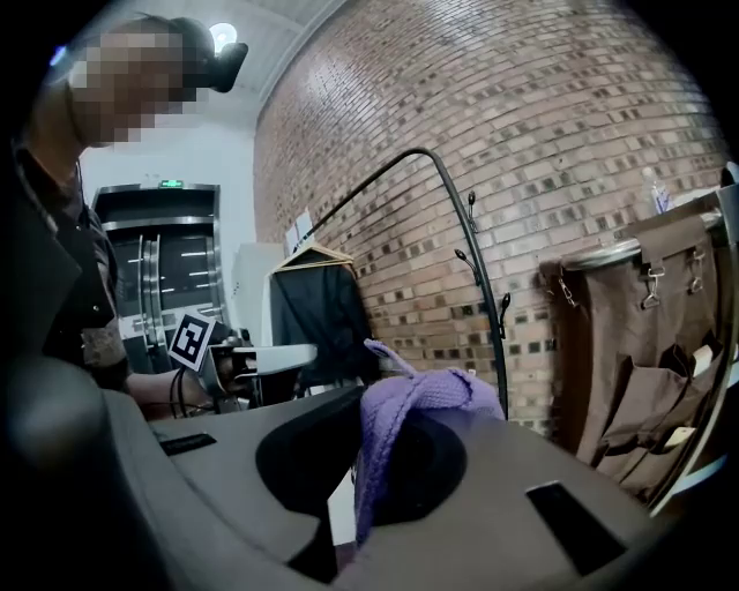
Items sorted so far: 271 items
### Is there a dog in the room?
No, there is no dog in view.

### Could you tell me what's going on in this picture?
A person with a blurred face leans in beside a grey surface with a purple knitted item on it, in a room with a brick wall, a black coat rack and a brown hanging organizer.

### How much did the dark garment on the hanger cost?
Can't tell from the photo.

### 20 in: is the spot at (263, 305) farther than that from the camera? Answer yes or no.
yes

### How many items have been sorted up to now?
So far, 271 items have been sorted.

